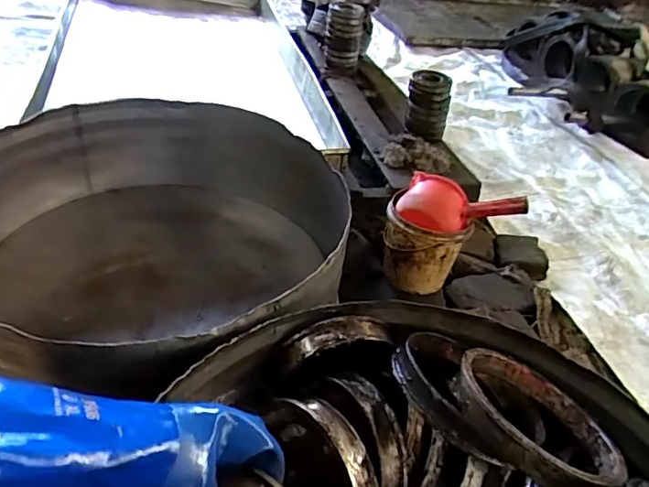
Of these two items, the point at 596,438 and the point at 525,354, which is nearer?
the point at 596,438

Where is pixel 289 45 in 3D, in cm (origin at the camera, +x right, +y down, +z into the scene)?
(-11.4, -64.8, 172.3)

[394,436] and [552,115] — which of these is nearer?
[394,436]

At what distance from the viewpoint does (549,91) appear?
1.900 meters

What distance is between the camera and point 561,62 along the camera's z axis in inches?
84.77

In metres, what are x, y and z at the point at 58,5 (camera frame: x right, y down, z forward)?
(-1.112, -0.992, 2.199)

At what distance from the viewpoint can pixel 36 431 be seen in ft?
1.059

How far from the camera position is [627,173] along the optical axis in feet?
5.632

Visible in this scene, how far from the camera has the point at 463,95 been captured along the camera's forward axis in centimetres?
210.0

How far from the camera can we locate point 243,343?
1.879 ft

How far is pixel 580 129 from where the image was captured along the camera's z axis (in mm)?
1840

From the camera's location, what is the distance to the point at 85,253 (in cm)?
91.5

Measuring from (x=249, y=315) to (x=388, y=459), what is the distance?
0.210 metres

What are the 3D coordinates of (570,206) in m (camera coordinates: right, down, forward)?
(0.716, -0.108, 1.532)

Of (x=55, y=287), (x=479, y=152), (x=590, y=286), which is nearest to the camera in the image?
(x=55, y=287)

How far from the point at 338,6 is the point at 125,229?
3.691 feet

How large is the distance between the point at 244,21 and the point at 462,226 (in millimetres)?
1359

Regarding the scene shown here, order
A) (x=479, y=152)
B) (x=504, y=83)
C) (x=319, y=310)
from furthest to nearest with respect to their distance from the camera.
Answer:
(x=504, y=83) → (x=479, y=152) → (x=319, y=310)

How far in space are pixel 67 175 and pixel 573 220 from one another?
49.65 inches

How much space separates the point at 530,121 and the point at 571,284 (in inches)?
34.34

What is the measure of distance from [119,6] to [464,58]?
56.11 inches

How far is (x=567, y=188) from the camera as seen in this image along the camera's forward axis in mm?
1627

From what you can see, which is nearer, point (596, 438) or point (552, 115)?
point (596, 438)
